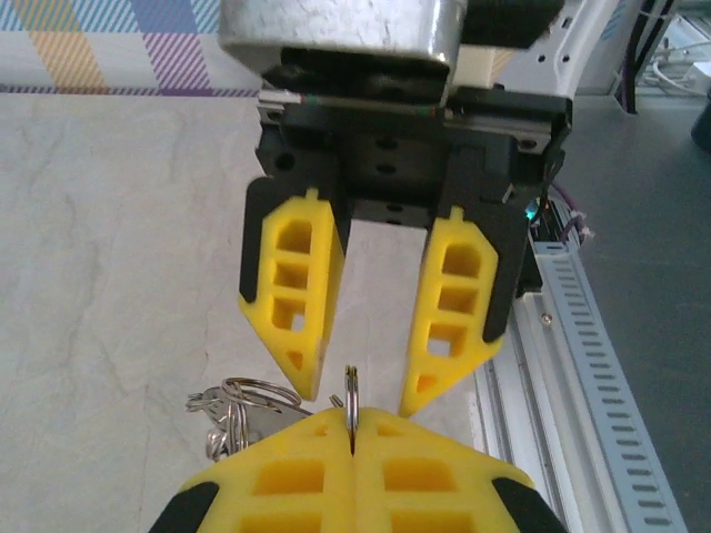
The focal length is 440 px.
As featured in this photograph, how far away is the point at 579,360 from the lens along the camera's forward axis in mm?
384

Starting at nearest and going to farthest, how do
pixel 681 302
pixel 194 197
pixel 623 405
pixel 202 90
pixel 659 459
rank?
pixel 659 459 → pixel 623 405 → pixel 681 302 → pixel 194 197 → pixel 202 90

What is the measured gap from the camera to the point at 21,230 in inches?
19.14

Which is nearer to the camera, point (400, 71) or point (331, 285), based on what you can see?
point (400, 71)

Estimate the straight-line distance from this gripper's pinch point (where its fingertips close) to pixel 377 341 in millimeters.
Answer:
306

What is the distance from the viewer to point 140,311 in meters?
0.416

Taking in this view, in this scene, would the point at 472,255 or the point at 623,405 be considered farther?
the point at 623,405

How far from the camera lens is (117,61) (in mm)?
688

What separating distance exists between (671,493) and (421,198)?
0.324 m

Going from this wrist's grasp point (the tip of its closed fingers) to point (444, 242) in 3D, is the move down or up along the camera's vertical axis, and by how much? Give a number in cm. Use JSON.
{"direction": "up", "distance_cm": 4.2}

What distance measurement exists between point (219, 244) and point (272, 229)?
0.363 meters

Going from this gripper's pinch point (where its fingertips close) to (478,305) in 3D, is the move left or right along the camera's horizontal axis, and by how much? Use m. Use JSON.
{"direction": "right", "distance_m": 0.036}

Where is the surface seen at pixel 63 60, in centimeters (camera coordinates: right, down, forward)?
(-45.6, -33.1, 68.9)

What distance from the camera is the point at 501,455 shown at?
332 mm

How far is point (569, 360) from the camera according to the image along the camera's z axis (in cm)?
38.4

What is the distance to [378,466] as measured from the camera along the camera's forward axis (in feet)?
0.220

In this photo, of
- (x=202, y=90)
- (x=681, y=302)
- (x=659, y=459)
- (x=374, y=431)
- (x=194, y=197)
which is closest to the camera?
(x=374, y=431)

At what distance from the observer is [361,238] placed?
0.478m

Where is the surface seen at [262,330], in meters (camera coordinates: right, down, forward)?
(-0.026, 0.019, 0.131)

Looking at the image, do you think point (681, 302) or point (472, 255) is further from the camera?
point (681, 302)

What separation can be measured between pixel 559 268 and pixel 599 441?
0.585 ft

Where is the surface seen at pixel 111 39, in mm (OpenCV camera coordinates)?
(-364, -351, 662)

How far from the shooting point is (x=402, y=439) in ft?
0.247

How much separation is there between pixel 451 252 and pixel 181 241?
40.9cm

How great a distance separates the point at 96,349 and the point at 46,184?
273mm

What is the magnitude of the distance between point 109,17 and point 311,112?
693 mm

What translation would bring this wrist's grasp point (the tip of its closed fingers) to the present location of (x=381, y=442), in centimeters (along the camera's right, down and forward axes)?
(0.5, -0.5, -1.9)
